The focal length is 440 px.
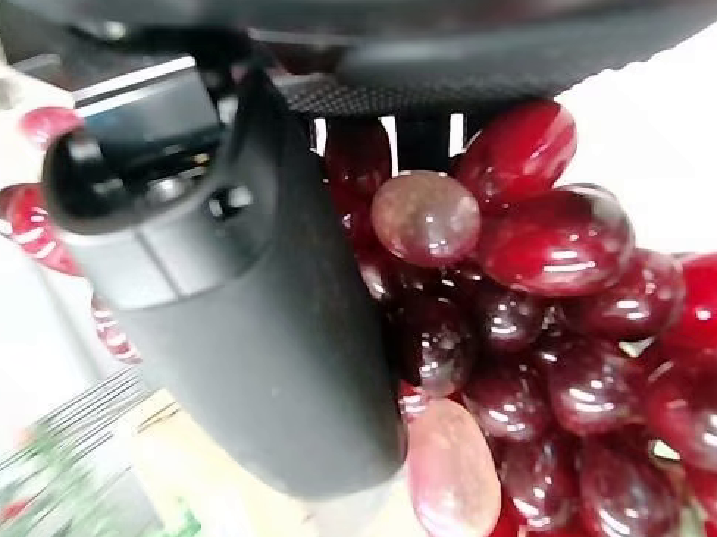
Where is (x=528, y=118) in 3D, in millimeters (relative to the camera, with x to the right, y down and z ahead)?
(32, -29, 83)

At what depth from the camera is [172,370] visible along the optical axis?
0.066 meters

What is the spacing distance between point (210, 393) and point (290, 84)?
0.164ft

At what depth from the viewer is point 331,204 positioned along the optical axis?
7.3 centimetres

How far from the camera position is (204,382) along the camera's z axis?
6.8 centimetres

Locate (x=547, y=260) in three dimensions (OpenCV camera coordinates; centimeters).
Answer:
(3.4, -0.2, 8.0)

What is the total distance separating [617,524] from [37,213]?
142mm

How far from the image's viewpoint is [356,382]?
0.261 feet

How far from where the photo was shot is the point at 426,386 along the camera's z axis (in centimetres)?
9.2

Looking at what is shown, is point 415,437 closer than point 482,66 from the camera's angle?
No

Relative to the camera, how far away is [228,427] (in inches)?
2.96

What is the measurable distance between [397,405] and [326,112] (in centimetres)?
6.1

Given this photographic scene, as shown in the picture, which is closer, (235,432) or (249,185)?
(249,185)

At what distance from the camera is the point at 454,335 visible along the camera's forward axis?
9.0 centimetres

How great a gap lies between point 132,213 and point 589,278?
0.075 metres

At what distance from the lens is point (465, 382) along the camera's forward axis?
95 mm

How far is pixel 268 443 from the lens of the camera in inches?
3.10

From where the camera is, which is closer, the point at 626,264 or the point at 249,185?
the point at 249,185

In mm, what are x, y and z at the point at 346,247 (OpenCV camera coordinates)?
(-2, -4, 76)

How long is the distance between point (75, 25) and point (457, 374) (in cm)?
8.4

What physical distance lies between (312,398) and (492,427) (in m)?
0.044
